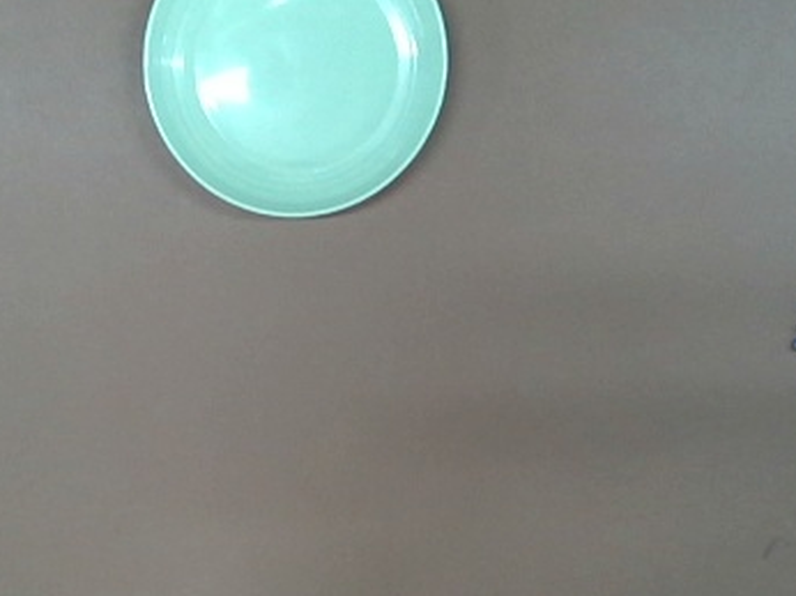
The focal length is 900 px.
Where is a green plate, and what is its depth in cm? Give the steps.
Position in the image: (297, 58)
Edge pixels: (143, 60), (449, 60)
Size in pixels = 449 - 143 = 306 px
Real size: about 20.2 cm
Depth = focal length * real size / size in pixels = 900 * 20.2 / 306 = 59.4 cm
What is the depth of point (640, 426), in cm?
64.3
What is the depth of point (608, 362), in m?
0.636
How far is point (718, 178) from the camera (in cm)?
61.1
